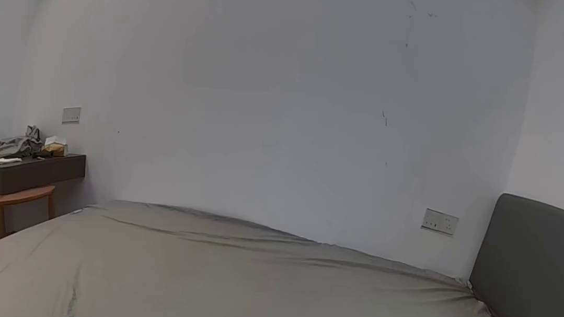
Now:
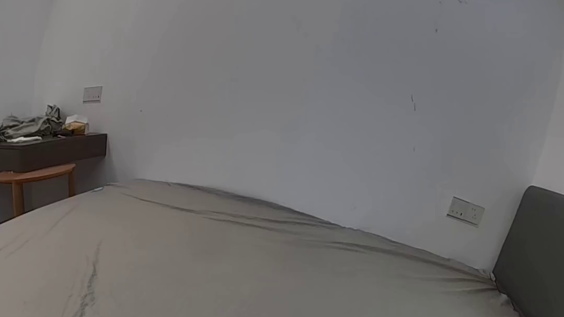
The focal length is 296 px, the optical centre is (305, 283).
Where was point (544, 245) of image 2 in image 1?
[518, 251]
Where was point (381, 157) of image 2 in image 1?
[354, 173]
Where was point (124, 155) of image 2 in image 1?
[102, 176]
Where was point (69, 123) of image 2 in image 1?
[48, 144]
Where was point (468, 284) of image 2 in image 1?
[444, 294]
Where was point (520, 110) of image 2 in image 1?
[490, 120]
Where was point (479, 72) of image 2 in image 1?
[449, 85]
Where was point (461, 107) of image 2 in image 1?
[432, 120]
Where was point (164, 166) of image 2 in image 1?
[142, 187]
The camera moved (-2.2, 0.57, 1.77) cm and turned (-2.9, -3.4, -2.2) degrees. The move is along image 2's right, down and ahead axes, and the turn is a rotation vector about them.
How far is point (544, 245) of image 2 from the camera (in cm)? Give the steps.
In image 1: (518, 251)
Lens distortion: too large to triangulate
Depth by eye ≈ 91.5 cm
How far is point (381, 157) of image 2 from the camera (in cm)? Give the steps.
In image 1: (354, 173)
Lens distortion: too large to triangulate
Depth by eye ≈ 124.2 cm
